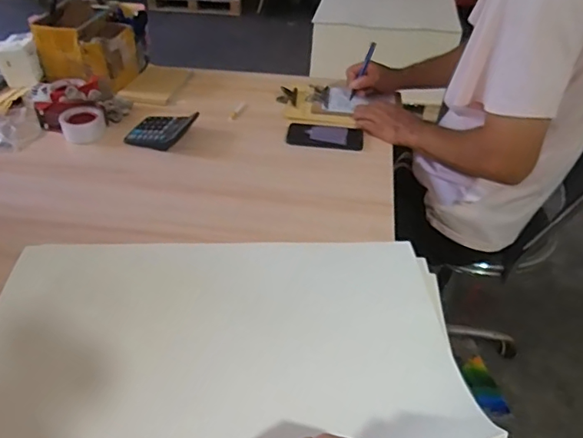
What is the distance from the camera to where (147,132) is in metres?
1.022

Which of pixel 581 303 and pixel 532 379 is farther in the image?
pixel 581 303

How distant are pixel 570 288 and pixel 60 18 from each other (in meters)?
1.926

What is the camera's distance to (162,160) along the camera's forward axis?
0.961 meters

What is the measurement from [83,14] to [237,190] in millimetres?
775

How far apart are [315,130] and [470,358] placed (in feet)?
3.199

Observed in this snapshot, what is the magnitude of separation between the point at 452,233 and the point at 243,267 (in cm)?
55.8

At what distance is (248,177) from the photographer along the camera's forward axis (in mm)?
942

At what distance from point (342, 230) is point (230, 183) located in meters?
0.241

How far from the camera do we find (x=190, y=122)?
1051mm

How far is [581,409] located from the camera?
1485mm

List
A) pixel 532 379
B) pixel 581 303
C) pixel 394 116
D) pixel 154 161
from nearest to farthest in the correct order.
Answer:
1. pixel 154 161
2. pixel 394 116
3. pixel 532 379
4. pixel 581 303

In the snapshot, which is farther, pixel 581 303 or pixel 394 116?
pixel 581 303

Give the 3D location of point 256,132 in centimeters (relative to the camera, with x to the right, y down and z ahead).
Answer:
(-8.4, -19.0, 107.2)

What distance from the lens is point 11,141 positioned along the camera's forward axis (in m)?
1.022

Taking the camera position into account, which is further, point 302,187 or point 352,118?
point 352,118

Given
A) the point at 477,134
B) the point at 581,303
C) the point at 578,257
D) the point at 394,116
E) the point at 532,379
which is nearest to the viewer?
the point at 477,134

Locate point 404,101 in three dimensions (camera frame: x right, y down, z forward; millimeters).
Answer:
(274, -287, 1239)

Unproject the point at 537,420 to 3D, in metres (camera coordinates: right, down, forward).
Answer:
(0.735, 0.612, 1.460)

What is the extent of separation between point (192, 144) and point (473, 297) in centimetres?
128.1

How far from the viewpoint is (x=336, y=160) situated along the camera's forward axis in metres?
1.009

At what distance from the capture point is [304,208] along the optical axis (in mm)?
874

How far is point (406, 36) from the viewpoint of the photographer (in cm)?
249.2
